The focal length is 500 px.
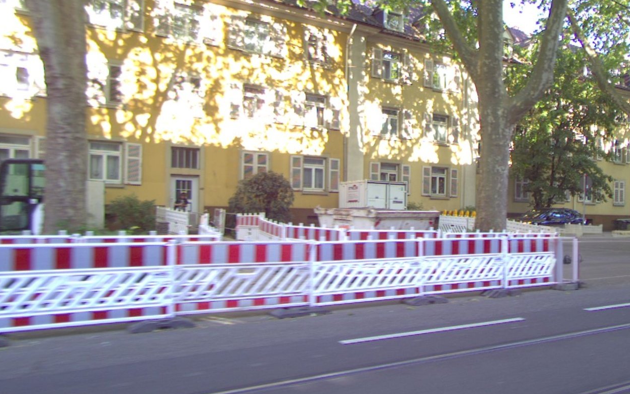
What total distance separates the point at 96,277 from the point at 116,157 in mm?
13776

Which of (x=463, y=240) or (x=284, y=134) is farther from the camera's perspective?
(x=284, y=134)

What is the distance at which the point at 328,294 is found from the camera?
768 cm

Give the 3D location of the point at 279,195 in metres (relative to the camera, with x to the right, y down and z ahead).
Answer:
(-1.44, -0.06, 20.58)

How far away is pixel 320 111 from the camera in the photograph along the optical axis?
24.9 m

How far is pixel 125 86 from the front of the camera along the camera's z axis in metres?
20.4

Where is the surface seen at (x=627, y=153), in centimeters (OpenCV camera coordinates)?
(2368, -318, 3627)

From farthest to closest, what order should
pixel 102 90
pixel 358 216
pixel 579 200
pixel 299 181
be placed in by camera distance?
pixel 579 200 > pixel 299 181 > pixel 102 90 > pixel 358 216

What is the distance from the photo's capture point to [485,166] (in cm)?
1380

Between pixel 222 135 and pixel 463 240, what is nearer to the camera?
pixel 463 240

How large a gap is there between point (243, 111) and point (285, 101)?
1.97m

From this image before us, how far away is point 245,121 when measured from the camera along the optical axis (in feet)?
74.1

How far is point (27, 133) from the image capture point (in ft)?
62.6

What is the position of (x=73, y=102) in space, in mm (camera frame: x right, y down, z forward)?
(-4234, -1602, 9151)

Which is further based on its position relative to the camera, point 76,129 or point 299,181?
point 299,181

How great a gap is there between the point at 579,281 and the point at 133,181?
54.5 feet

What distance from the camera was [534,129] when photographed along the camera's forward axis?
2985cm

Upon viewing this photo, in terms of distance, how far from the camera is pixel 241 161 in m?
22.4

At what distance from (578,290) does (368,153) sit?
17294 millimetres

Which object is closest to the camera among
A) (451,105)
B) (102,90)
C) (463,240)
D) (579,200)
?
(463,240)

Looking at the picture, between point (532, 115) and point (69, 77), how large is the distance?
29.2 m

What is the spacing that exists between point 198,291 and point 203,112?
51.9ft

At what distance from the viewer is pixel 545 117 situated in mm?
29931
